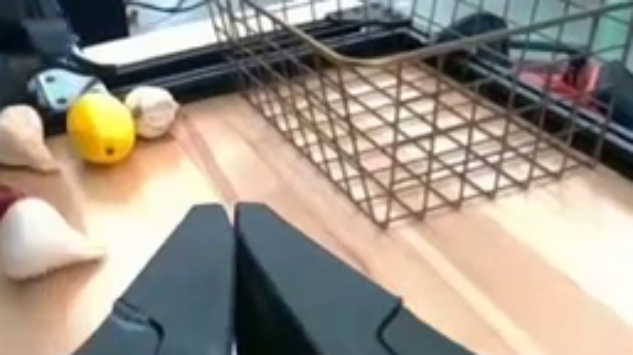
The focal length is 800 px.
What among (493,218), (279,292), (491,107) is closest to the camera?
(279,292)

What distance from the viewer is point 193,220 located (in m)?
0.100

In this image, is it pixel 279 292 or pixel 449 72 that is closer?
pixel 279 292

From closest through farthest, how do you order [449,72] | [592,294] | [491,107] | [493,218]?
1. [592,294]
2. [493,218]
3. [491,107]
4. [449,72]

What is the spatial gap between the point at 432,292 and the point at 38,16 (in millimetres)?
265

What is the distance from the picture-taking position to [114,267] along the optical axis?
491mm

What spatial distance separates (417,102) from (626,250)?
22.6 cm

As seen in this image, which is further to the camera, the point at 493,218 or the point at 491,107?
the point at 491,107

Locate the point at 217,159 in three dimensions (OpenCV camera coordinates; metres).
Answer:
(-0.076, -0.014, 0.607)

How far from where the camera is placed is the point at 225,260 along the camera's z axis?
0.088m

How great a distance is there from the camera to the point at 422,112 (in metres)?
0.659

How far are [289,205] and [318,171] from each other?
1.93 inches

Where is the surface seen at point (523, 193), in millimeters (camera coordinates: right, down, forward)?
(127, 9, 552)

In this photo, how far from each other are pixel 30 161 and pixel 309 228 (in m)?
0.229

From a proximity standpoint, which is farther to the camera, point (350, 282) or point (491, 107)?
point (491, 107)

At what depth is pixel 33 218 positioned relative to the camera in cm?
47.8

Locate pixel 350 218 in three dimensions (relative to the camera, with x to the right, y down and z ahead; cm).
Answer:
(1.9, 2.5, 53.3)

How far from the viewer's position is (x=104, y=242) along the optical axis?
1.681 ft

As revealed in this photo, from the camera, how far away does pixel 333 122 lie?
2.143 ft

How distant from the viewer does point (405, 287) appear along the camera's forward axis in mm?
470

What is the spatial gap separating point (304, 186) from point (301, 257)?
18.84 inches

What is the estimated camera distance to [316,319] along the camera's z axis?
0.248 feet

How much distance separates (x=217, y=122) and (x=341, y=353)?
60.2cm
